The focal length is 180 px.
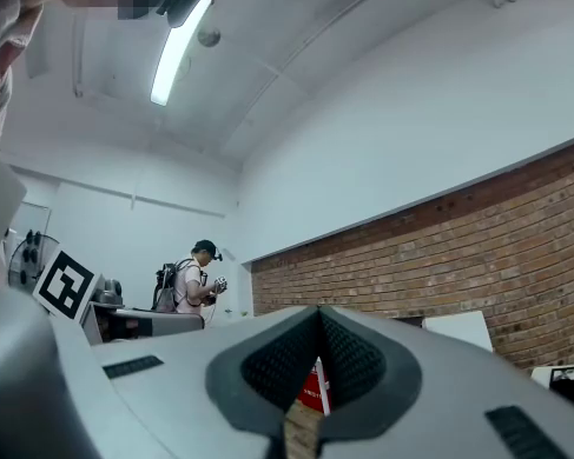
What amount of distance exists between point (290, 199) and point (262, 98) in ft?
4.424

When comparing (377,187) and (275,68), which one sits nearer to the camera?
(377,187)

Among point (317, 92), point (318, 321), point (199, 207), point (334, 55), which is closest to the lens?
point (318, 321)

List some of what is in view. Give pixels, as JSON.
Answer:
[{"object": "red container", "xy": [312, 388]}]

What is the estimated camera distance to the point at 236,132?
239.9cm

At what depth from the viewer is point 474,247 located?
2.027 feet

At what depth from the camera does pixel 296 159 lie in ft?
5.816

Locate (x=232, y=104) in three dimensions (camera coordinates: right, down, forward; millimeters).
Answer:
(-748, -1571, 1989)

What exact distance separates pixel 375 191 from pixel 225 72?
2.063 m

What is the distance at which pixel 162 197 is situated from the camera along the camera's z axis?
2240mm

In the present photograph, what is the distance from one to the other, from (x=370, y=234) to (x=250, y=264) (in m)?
1.796

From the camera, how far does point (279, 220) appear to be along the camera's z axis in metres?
1.825

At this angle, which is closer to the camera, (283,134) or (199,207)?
(283,134)

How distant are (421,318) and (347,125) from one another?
1.460 m

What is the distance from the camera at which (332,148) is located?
4.516 ft

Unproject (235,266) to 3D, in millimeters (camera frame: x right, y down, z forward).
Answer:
(-717, 507, 2450)

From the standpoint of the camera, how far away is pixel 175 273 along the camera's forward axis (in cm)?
141.1

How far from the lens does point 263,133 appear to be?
2411mm
